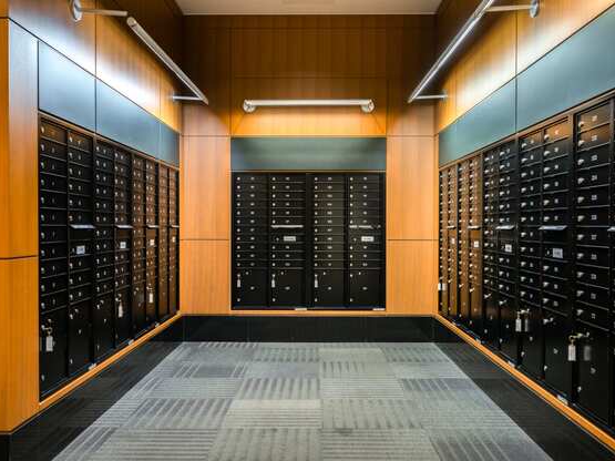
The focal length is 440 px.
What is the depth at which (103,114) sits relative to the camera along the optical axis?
10.6 feet

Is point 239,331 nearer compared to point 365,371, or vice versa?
point 365,371

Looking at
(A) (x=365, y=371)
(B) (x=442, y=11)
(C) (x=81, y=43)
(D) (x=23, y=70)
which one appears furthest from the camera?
(B) (x=442, y=11)

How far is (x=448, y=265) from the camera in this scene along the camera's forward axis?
4.80 metres

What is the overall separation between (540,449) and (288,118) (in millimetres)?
4142

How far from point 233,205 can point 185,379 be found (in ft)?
7.19

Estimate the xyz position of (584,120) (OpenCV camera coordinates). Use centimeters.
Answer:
(148, -59, 235)

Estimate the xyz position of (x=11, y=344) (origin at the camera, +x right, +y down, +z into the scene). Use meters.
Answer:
(-1.49, 0.57, 2.19)

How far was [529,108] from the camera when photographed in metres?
2.94

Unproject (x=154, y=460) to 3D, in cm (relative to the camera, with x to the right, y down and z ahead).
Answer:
(-90, 135, 256)

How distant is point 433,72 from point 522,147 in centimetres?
120

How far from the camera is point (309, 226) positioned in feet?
17.7

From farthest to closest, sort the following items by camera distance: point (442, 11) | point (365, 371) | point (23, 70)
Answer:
point (442, 11)
point (365, 371)
point (23, 70)

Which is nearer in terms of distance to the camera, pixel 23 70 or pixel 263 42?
pixel 23 70

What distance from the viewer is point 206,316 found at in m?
5.35

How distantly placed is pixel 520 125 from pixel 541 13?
0.70 meters

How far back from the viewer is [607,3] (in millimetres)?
2115

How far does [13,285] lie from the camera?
2203mm

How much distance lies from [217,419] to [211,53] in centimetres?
418

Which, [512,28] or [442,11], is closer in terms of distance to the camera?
[512,28]

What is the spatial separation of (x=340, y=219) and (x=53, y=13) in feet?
11.9

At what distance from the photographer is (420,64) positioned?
5.33 metres

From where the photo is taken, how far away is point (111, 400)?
335 cm
